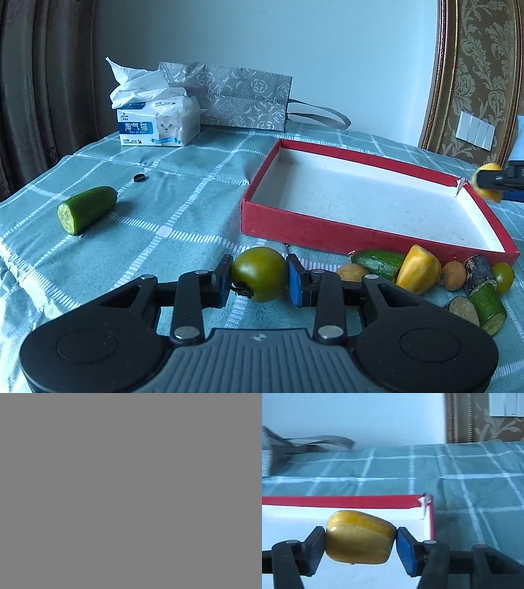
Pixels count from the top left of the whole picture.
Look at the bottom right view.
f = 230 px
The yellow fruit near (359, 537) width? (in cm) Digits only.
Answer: 3.9
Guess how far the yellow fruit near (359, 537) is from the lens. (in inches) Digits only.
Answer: 5.0
